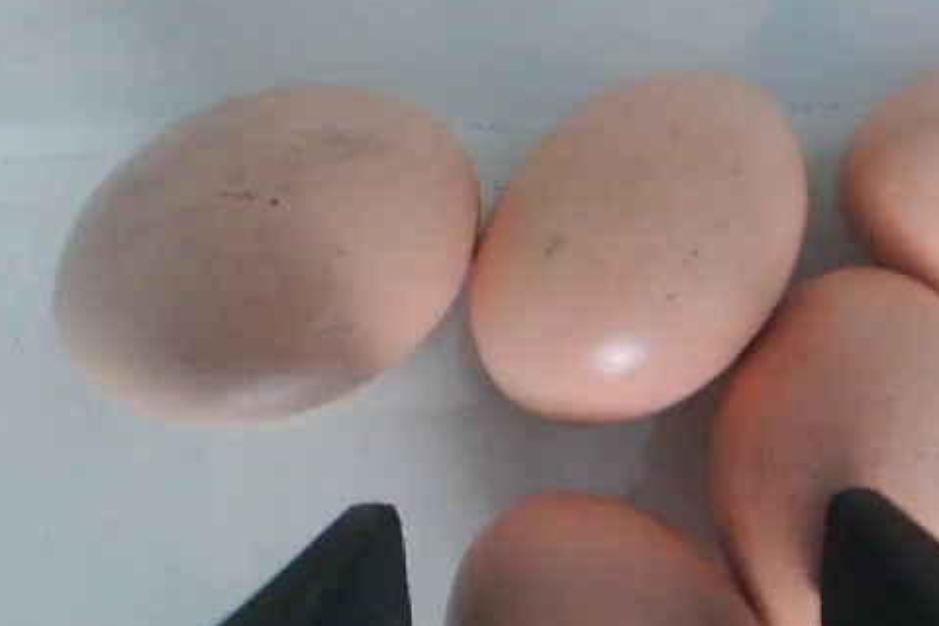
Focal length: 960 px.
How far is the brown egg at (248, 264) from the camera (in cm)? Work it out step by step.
True size ~ 5.5 cm
Edge pixels: (65, 343), (471, 169)
Apparent size = sqrt((471 - 65)**2 + (343 - 169)**2) = 442 px
Distance from the camera = focal length * true size / apparent size = 960 * 5.5 / 442 = 11.9 cm
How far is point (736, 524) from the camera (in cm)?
13.3
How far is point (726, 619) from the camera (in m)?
0.12
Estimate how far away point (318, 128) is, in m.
0.12
